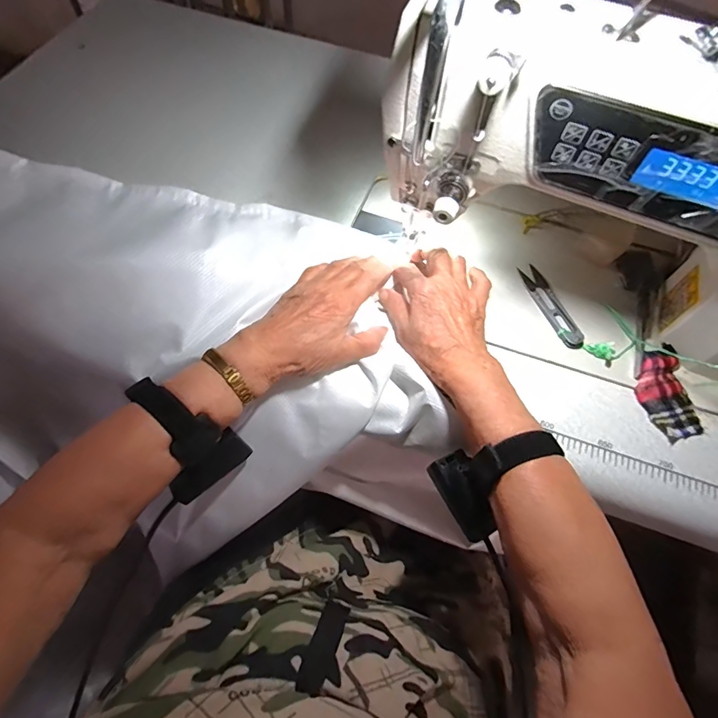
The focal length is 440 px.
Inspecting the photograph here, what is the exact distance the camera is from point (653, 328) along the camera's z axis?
0.417 metres

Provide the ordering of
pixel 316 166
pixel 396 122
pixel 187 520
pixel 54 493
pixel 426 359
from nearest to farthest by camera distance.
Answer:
1. pixel 54 493
2. pixel 396 122
3. pixel 426 359
4. pixel 187 520
5. pixel 316 166

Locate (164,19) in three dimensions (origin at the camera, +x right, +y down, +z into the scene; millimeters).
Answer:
(-274, -477, 640)

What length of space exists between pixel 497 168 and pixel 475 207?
0.577 feet

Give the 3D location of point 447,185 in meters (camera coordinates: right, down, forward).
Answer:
(0.067, -0.129, 0.333)

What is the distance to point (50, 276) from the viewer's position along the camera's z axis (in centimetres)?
37.1

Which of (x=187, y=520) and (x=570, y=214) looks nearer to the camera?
(x=187, y=520)

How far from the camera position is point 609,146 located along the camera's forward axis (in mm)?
269

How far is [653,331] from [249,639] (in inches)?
17.66

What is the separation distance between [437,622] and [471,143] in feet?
1.412

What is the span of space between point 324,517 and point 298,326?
10.79 inches

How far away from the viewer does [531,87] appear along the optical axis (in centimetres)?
26.3

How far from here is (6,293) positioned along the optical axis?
1.216ft

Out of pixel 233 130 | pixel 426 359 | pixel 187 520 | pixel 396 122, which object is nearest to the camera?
pixel 396 122

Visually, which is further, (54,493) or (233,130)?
(233,130)

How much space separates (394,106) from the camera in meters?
0.305

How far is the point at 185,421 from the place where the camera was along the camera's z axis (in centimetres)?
32.1

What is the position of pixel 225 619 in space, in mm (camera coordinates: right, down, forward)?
(-117, 229, 384)

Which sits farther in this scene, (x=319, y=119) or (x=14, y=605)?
(x=319, y=119)

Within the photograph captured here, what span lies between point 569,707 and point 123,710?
26.2 cm

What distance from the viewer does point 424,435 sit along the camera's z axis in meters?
0.380

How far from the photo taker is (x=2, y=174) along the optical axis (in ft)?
1.240

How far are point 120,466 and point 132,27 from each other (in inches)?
25.51
